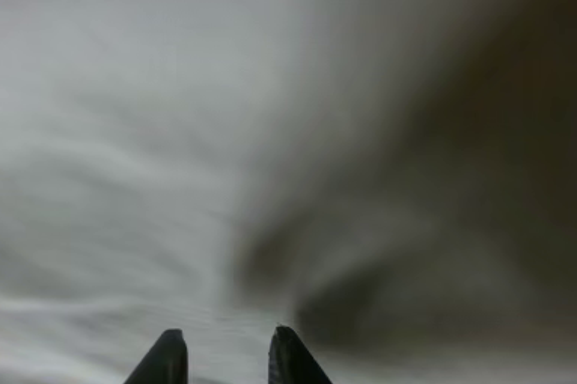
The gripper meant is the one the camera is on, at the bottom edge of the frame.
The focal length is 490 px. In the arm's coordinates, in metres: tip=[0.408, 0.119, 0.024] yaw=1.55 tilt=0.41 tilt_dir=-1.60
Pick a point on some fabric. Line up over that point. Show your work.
Fabric: pixel (124, 128)
Where the gripper would land: (284, 272)
Gap right in the image ≈ -0.045 m
Gap up in the image ≈ 0.033 m
Image right, in the arm's axes = (cos(yaw), sin(yaw)) = (cos(1.55), sin(1.55)) = (0.021, 1.000)
Image up, in the arm's axes = (-sin(yaw), cos(yaw)) = (-1.000, 0.021)
Move = gap right * image right + gap up * image up = -0.045 * (0.021, 1.000) + 0.033 * (-1.000, 0.021) = (-0.034, -0.044) m
Goal = tip + move = (0.408, 0.119) + (-0.034, -0.044) = (0.374, 0.075) m
Length of the move = sqrt((-0.034)^2 + (-0.044)^2) = 0.056 m
Lined up before moving (within 0.02 m)? 0.056 >= 0.02, so no
